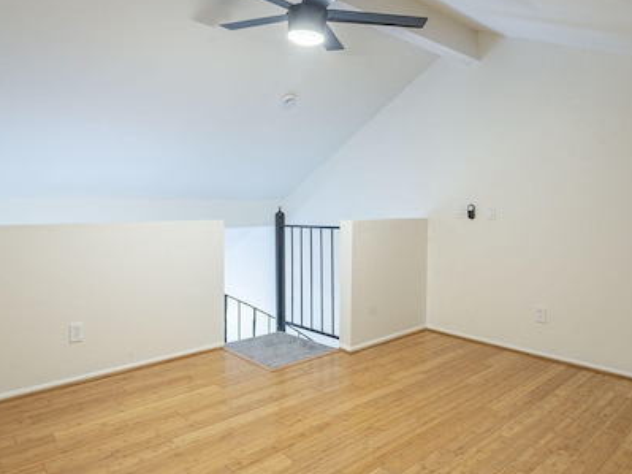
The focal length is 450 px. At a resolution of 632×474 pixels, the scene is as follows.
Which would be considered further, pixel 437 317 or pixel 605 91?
pixel 437 317

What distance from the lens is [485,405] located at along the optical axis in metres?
2.92

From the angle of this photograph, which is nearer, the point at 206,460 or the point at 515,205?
the point at 206,460

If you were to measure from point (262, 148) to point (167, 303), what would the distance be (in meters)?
1.97

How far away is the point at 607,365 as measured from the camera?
3454 mm

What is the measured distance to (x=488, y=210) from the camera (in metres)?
4.00

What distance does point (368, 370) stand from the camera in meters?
3.45

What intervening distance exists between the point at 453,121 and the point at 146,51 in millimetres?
2772

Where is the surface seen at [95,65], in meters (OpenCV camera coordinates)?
(-1.49, -1.17, 2.96)

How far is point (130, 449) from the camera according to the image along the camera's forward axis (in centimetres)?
237

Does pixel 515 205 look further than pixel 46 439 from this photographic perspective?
Yes

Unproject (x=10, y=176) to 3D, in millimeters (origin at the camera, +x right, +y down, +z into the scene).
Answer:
(-2621, -526, 3805)

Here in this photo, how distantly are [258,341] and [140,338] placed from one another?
1.06 m

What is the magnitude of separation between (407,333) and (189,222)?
2274 millimetres

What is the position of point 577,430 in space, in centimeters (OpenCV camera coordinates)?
(147, 108, 263)

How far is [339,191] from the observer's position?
5.39 m

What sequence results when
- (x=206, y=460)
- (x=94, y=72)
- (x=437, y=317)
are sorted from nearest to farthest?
1. (x=206, y=460)
2. (x=94, y=72)
3. (x=437, y=317)

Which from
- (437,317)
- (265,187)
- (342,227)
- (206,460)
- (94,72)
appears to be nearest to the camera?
(206,460)

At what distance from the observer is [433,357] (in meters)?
3.75

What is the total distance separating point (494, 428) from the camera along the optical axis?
8.61 feet

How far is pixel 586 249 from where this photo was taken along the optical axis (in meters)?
3.47

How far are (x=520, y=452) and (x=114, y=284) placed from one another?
2.74 metres

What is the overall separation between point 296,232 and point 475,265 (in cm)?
267
